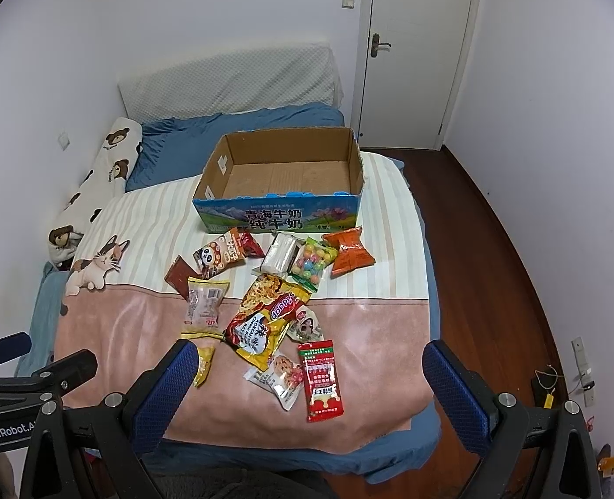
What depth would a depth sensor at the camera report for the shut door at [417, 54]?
The shut door at [417, 54] sits about 137.6 cm away.
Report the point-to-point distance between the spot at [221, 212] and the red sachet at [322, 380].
It's about 37.7 cm.
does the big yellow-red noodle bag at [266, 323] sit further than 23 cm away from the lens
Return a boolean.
true
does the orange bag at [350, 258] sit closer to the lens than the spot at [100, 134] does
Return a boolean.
true
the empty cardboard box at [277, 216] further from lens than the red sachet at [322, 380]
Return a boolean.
true
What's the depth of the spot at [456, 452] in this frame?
Approximately 83.4 cm.
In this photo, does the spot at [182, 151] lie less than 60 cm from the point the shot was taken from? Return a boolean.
false
